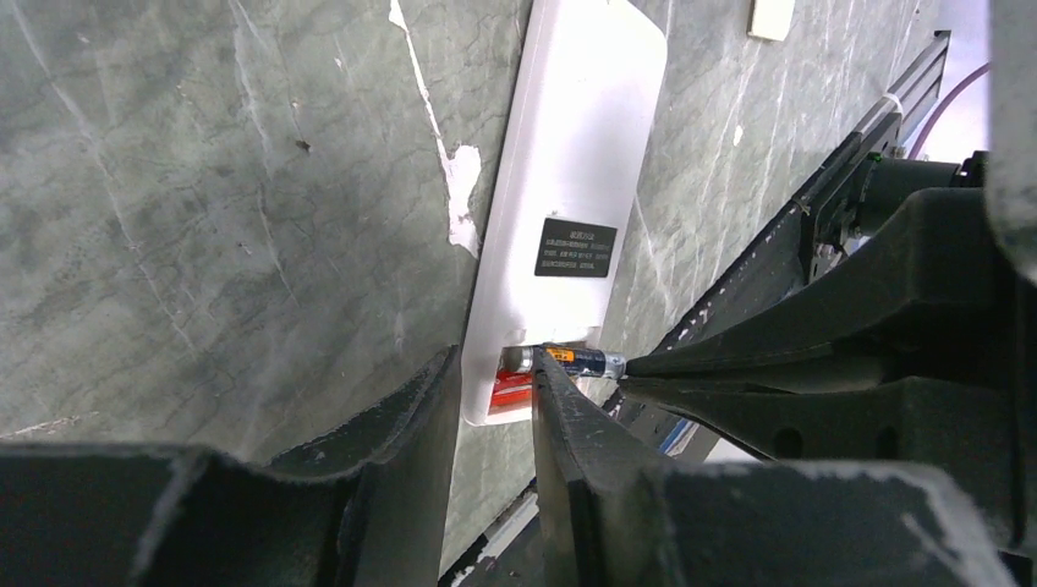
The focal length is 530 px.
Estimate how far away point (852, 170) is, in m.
0.39
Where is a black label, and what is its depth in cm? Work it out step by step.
Position in the image: (577, 243)
Opposite edges: (572, 276), (580, 223)
Apparent size = √((580 − 572)² + (276 − 223)²) = 54 px
Real size ≈ 1.7 cm
Depth = focal length × real size / apparent size = 530 × 1.7 / 54 = 16.7 cm
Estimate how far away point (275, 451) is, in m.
0.13
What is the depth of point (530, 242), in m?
0.15
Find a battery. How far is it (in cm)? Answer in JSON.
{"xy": [585, 361], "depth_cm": 17.7}
